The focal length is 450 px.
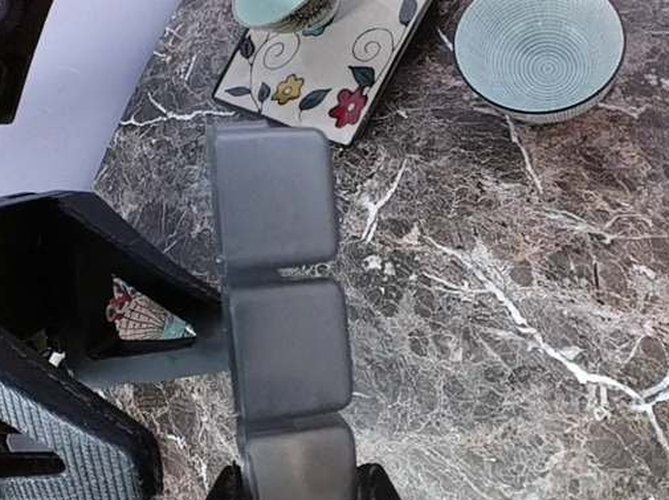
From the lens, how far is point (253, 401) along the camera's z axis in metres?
0.076

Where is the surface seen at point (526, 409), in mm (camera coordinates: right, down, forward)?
(122, 99, 256)

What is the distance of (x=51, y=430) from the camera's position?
0.061 metres

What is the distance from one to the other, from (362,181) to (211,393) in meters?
0.234

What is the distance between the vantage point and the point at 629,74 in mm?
256

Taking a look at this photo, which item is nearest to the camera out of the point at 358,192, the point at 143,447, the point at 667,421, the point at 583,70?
the point at 143,447

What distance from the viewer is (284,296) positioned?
0.079 m

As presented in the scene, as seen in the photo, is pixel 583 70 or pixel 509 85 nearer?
pixel 583 70

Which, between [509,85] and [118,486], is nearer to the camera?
[118,486]

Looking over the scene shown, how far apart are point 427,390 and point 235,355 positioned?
0.804ft

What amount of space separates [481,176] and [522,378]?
0.140 metres

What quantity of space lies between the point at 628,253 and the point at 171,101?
0.532m

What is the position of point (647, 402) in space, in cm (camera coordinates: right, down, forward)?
(18.7, 8.9, 21.6)

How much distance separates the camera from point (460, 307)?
0.295 metres

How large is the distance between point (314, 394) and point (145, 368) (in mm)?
71

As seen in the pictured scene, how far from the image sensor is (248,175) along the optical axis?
7.8 cm

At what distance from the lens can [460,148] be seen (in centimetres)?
31.8

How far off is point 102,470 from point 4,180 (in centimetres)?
67.0

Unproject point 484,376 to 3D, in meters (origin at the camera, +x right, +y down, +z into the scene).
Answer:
(0.098, 0.081, 0.276)

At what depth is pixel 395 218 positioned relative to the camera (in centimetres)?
33.5

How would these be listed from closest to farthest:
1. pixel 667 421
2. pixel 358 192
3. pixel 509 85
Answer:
pixel 667 421 < pixel 509 85 < pixel 358 192

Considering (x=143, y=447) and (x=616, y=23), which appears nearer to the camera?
(x=143, y=447)

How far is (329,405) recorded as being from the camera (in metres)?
0.080
